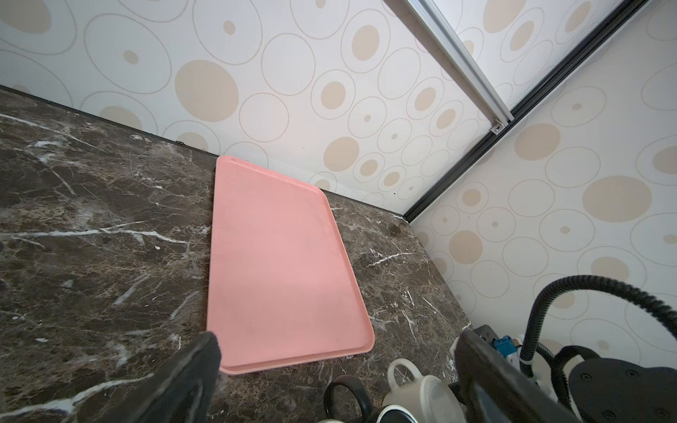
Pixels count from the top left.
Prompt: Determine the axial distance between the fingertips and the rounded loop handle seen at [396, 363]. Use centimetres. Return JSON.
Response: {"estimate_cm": 19.1}

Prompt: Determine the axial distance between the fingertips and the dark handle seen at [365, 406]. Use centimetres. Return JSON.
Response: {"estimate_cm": 6.9}

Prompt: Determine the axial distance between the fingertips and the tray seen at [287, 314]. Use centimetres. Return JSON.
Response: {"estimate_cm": 18.7}

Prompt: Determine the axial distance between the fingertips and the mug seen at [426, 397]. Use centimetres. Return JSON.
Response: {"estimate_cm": 10.6}

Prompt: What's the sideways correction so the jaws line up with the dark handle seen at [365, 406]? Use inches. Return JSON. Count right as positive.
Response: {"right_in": 1.3}

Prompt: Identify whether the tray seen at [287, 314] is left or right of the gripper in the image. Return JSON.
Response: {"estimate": "left"}

